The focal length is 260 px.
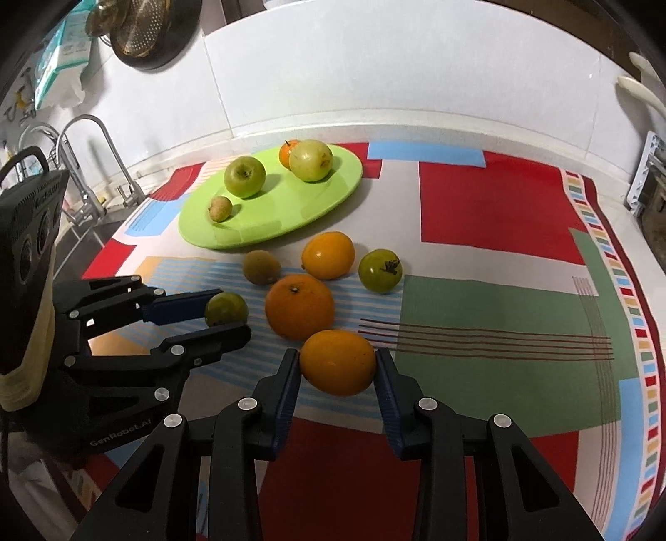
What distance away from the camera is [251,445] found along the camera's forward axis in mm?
62

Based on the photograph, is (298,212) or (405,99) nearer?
(298,212)

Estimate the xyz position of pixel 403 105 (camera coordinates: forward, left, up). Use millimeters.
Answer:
(274, -90, 243)

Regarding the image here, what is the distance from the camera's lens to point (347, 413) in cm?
12.7

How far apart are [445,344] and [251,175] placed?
0.246 m

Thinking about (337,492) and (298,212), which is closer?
(337,492)

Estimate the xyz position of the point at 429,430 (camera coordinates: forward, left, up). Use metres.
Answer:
(0.065, -0.028, -0.044)

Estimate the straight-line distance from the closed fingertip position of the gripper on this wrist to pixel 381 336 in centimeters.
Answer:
3.6

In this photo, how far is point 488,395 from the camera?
118 millimetres

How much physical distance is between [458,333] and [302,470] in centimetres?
12.1

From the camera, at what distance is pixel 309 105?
30.1cm

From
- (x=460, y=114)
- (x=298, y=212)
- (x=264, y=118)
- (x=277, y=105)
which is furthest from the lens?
(x=264, y=118)

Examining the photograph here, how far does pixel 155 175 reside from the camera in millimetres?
429

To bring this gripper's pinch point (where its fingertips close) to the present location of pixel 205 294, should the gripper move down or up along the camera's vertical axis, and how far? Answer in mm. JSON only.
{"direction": "up", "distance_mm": 31}

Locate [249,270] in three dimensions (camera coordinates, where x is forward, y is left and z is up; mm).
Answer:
(177, 62, 11)

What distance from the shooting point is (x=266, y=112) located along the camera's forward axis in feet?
1.047

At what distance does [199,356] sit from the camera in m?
0.113

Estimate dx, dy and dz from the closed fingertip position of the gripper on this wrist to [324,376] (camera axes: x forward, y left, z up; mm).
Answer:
(-27, 6, -1)

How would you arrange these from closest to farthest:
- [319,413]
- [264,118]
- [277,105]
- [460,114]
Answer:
[319,413], [460,114], [277,105], [264,118]

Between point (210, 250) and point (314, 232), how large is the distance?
4.17 inches

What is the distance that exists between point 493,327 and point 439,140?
26.6cm

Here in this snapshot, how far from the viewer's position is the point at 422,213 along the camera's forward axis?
222 mm

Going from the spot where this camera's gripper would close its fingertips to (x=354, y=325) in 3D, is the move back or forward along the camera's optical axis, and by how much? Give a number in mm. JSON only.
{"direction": "forward", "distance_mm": 31}

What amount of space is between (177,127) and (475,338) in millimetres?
554

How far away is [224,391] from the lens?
0.141 metres

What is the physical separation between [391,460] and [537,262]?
19.0 centimetres
